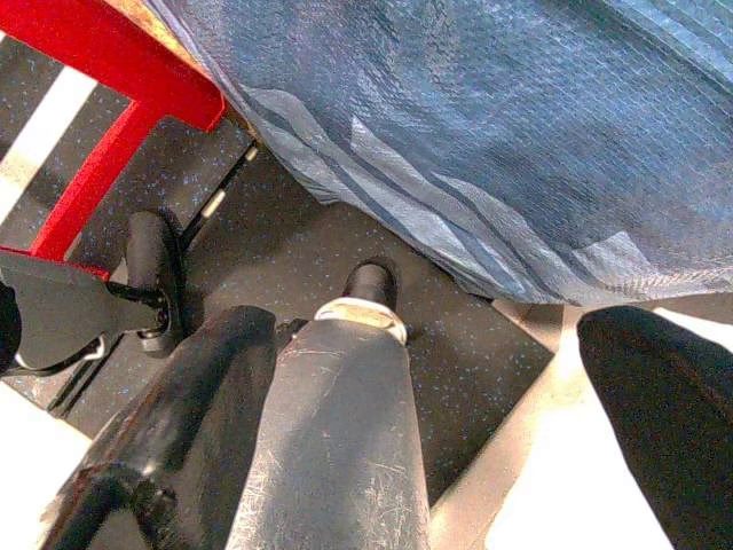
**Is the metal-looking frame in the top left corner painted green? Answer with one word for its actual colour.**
Red

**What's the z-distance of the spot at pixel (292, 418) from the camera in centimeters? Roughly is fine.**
Approx. 13cm

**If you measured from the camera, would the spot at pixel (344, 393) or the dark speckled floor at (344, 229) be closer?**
The spot at pixel (344, 393)

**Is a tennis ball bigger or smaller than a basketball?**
A tennis ball is much smaller than a basketball.

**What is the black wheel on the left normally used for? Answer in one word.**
Rolling

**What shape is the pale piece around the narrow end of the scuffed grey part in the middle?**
It is shaped like a ring.

